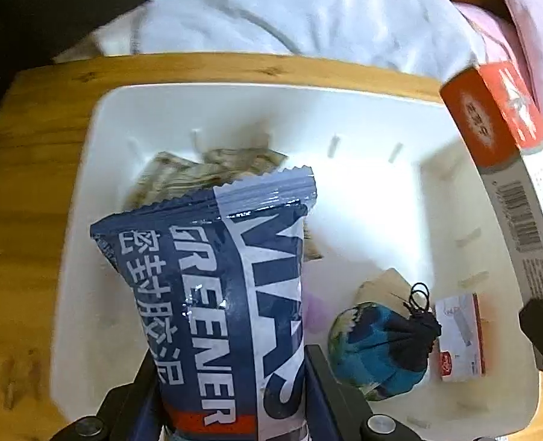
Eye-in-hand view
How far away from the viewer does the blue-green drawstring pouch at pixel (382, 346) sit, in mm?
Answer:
That's 225 mm.
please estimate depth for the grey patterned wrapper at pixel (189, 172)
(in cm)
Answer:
Roughly 28.7 cm.
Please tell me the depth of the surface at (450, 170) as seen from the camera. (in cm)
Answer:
Somewhere near 31.2 cm.
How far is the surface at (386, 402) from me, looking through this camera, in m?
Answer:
I'd estimate 0.246 m.
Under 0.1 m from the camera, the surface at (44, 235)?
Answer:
No.
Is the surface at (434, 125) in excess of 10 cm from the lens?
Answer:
Yes.
